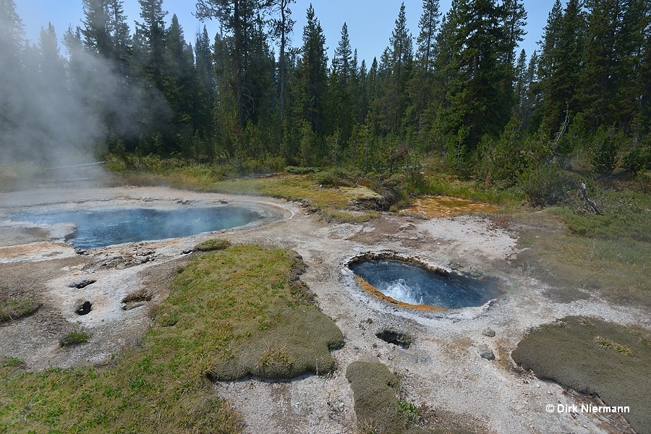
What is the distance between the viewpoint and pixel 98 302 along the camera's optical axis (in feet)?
28.7

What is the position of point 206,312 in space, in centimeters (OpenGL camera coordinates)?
(-291, -234, -791)

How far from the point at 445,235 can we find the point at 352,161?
14777mm

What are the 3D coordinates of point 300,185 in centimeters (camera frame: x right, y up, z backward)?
(-179, 226, -2323)

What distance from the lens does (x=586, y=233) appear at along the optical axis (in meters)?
12.7

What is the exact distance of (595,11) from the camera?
30.1 meters

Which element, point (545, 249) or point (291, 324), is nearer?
point (291, 324)

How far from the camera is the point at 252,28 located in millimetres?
33594

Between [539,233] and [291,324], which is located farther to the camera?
[539,233]

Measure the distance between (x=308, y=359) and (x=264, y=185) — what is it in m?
18.6

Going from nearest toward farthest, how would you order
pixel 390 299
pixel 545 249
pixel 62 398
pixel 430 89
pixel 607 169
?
pixel 62 398 → pixel 390 299 → pixel 545 249 → pixel 607 169 → pixel 430 89

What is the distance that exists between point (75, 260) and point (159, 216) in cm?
665

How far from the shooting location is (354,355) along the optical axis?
678 cm

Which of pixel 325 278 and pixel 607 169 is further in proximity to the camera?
pixel 607 169

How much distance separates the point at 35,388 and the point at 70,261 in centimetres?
713

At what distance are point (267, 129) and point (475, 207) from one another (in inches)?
783

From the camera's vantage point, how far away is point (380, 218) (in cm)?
1630

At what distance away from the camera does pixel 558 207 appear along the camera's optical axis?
16109 millimetres

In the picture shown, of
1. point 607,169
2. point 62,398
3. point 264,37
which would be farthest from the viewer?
point 264,37

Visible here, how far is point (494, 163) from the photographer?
23.1 metres

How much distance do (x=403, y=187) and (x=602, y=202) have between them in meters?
10.9

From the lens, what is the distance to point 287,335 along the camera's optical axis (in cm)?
709

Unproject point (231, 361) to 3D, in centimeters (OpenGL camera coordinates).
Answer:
(-185, -283, -635)
